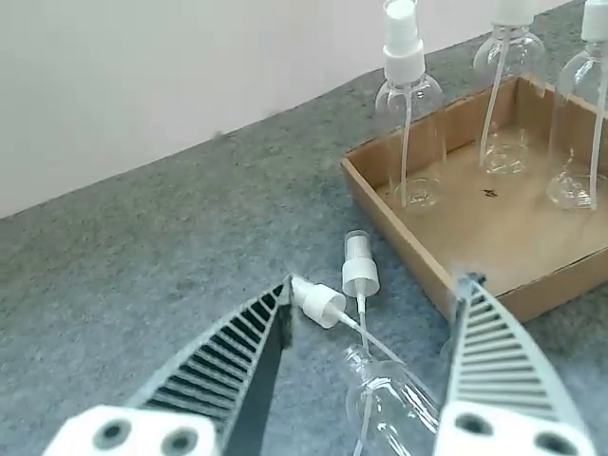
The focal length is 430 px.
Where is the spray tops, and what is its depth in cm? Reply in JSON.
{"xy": [319, 302], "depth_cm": 25.9}
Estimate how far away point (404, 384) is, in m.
0.230
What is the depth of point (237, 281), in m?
0.315
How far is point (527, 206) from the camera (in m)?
0.286
